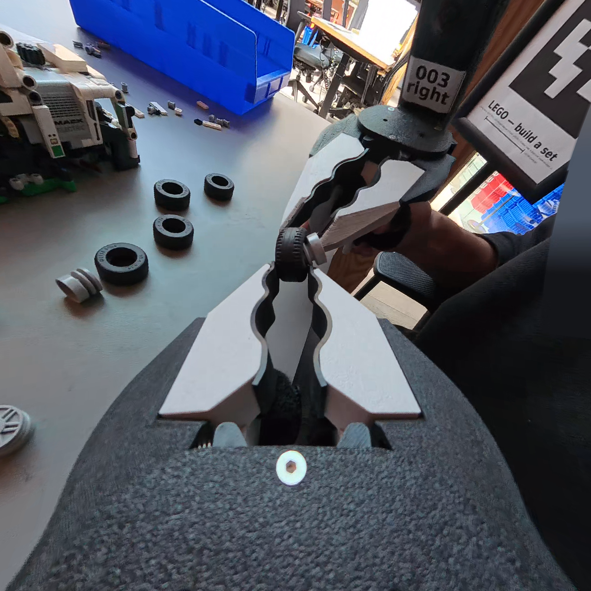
Prompt: Distance of the small black tyre @ column 291, row 256 relative to the blue bin @ column 192, row 48?
Response: Roughly 0.420 m in a straight line.

Prompt: Find out if pixel column 471, row 153 is farther than 0.32 m from the camera
Write 1 for yes and 0 for no.
Response: 1

Prompt: What's the depth of the small black tyre @ column 291, row 256 in this frame?
Response: Close to 0.131 m.

Prompt: How far from the camera would you say the table @ column 224, row 153 is?
Response: Looks like 0.319 m.

Prompt: Find which of the blue bin @ column 192, row 48 and pixel column 111, row 150 lies farther from the camera.
Response: The blue bin @ column 192, row 48 lies farther out.

Prompt: In the actual world, pixel column 129, row 400 is how far from the table @ column 224, row 153?
Response: Roughly 0.333 m.

Prompt: How far is pixel column 129, row 400 from where the picture was taken?
Response: Approximately 0.066 m.

Prompt: What depth does the camera see pixel column 567, row 454 at?
Response: That's 0.151 m.

